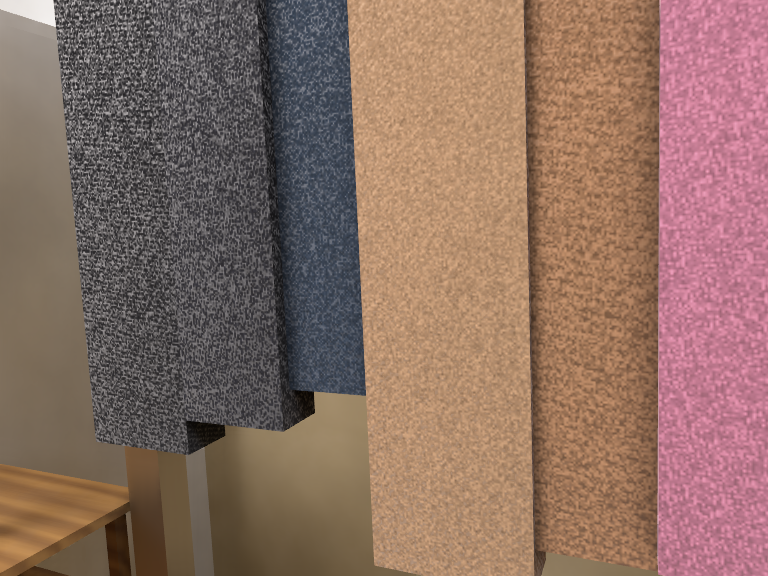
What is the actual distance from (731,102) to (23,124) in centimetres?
137.0

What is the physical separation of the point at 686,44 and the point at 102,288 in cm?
78.2

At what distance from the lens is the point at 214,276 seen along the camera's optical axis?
77.5 centimetres

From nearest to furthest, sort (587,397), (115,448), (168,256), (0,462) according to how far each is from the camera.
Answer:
1. (587,397)
2. (168,256)
3. (0,462)
4. (115,448)

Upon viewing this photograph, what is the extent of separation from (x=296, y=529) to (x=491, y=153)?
1722mm

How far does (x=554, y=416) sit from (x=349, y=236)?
0.309 metres

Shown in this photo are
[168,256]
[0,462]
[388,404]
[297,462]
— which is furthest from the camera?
[297,462]

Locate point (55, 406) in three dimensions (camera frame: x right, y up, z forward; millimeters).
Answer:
(-764, -275, 1377)

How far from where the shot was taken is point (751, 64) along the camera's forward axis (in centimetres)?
48.1

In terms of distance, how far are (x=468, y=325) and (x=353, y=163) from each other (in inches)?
9.25

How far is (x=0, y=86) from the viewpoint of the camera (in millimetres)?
1258

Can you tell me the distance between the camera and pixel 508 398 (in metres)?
0.625

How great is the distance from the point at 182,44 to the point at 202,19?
4.2 cm

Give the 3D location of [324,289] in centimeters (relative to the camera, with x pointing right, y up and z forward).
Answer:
(-7.4, -0.2, 73.4)

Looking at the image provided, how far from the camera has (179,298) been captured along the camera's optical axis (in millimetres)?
803

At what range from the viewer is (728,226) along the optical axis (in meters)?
0.501

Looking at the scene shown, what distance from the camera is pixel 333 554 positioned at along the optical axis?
6.350ft

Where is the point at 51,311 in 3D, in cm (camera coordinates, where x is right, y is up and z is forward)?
(-76.8, -5.4, 136.7)

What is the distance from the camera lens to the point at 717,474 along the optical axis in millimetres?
525

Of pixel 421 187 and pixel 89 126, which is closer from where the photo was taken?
pixel 421 187

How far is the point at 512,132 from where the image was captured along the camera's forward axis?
0.592 m

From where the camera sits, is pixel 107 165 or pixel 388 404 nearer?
pixel 388 404

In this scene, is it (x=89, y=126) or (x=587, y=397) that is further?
(x=89, y=126)
